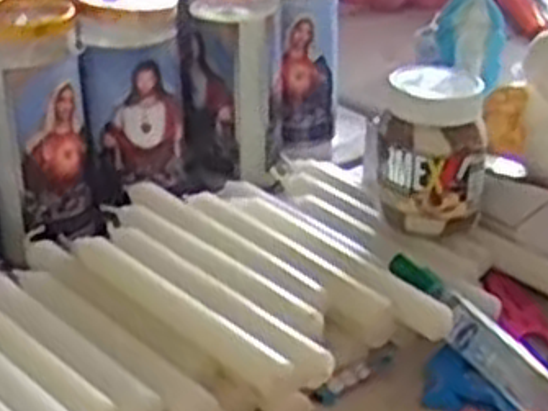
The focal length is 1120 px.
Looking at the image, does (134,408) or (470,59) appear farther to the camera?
(470,59)

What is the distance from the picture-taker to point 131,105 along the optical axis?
33.40 inches

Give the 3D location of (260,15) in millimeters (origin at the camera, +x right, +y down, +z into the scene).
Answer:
(-10, -152, 905)

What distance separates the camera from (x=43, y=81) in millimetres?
809

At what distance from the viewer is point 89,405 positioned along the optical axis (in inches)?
24.69

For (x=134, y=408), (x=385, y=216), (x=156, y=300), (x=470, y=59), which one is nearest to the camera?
(x=134, y=408)

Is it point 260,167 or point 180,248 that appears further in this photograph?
point 260,167

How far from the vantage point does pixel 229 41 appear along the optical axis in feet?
2.976

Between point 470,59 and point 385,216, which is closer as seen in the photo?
point 385,216

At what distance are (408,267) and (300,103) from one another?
30.0 cm

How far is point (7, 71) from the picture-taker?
79.6cm

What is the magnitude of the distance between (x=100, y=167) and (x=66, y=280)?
5.48 inches

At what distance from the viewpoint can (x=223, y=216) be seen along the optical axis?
789 mm

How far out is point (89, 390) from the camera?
637 mm

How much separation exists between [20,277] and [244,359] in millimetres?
189

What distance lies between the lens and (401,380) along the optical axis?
27.77 inches

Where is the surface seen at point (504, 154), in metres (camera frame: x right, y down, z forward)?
(0.177, -0.039, 0.851)

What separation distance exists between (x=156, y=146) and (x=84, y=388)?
270 millimetres

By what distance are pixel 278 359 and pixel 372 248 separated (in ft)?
0.611

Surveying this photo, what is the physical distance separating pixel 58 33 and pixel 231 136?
0.181 meters

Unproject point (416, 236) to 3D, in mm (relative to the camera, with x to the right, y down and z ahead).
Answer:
(100, 22, 788)

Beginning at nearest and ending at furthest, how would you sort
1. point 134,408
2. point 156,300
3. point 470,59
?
point 134,408
point 156,300
point 470,59

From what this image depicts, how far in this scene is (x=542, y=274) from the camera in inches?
30.52
